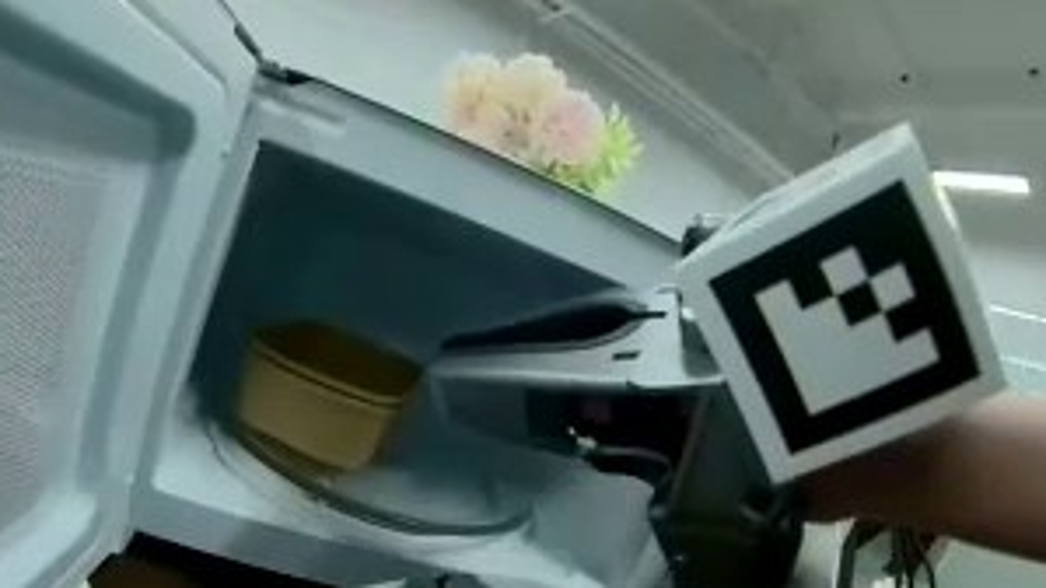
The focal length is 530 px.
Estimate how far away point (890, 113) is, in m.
3.730
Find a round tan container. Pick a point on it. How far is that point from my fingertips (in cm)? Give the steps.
Where the fingertips would meet: pixel (490, 563), depth ≈ 11.0 cm
Round tan container: pixel (327, 397), depth ≈ 31.1 cm
Forward = object depth - fingertip depth = 31.1 - 11.0 = 20.1 cm
Right of the fingertips ≈ -8.4 cm
Down from the fingertips ≈ -0.7 cm
Total distance = sqrt(forward^2 + right^2 + down^2) = sqrt(20.1^2 + (-8.4)^2 + (-0.7)^2) = 21.8 cm
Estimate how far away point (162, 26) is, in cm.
12.3
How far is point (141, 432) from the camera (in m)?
0.215
